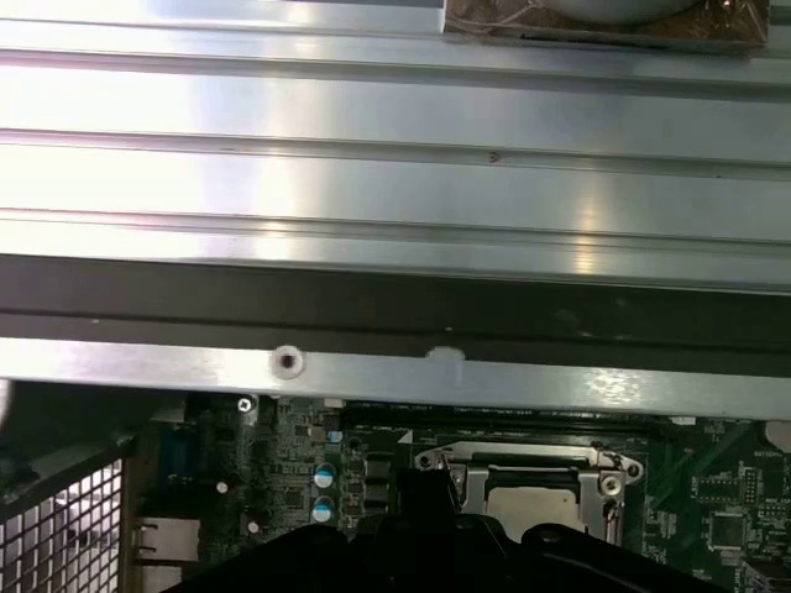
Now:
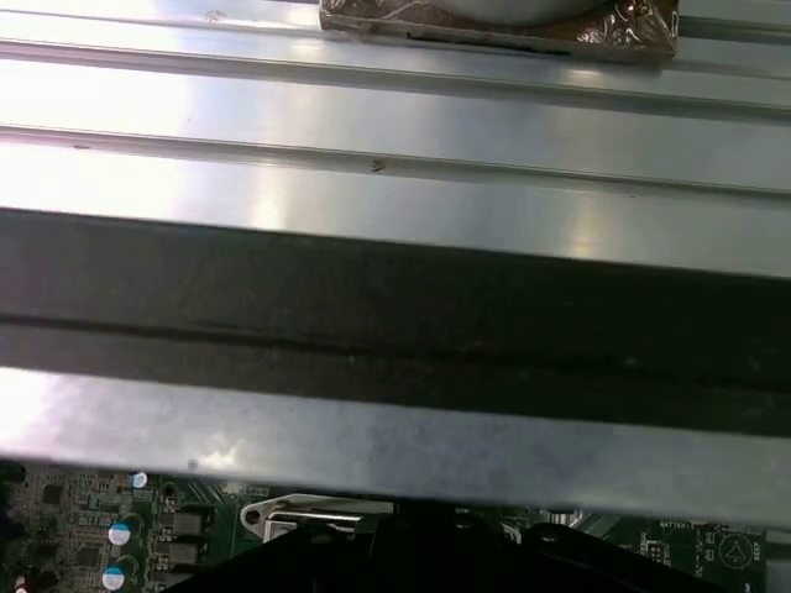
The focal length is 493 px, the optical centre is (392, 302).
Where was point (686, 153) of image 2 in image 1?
[771, 136]
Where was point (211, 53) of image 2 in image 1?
[345, 59]
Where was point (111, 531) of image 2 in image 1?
[317, 477]
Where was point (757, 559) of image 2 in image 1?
out of view
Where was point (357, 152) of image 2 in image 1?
[481, 146]
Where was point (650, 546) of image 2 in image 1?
[747, 471]
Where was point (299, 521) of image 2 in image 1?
[467, 463]
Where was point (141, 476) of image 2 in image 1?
[337, 433]
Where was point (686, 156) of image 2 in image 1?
[771, 138]
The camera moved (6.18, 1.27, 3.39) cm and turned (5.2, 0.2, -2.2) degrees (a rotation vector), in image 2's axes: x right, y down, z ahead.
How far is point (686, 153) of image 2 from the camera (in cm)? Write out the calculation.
Same point in image 1: (771, 136)
Lens distortion: small
Corrected for the turn = (771, 136) rotated by (-5.2, -0.2, 2.2) degrees = (764, 199)
Parallax in x = 764 − 686 = 78 px
Pixels from centre = 764 − 392 = 372 px
Depth = (focal length × move right − pixels from centre × move ahead) / parallax = (493 × 6.18 − 372 × 3.39) / 78 = (3046.74 − 1261.08) / 78 = 1785.66 / 78 = 22.9 cm
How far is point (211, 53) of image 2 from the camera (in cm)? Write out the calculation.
Same point in image 1: (345, 59)
Lens distortion: small
Corrected for the turn = (345, 59) rotated by (-5.2, -0.2, 2.2) degrees = (353, 111)
Parallax in x = 353 − 211 = 142 px
Pixels from centre = 353 − 392 = -39 px
Depth = (focal length × move right − pixels from centre × move ahead) / parallax = (493 × 6.18 − (-39) × 3.39) / 142 = (3046.74 − (-132.21)) / 142 = 3178.95 / 142 = 22.4 cm
